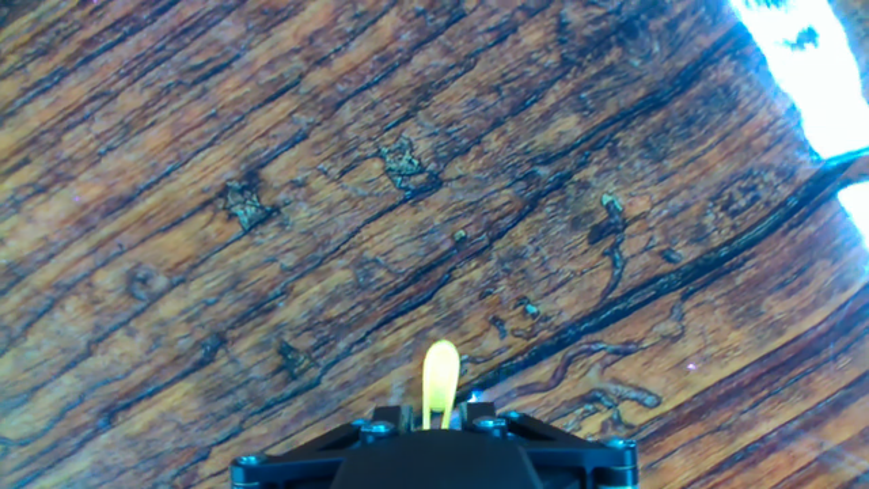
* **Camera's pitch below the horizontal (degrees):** 86
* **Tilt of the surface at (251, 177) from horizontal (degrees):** 0
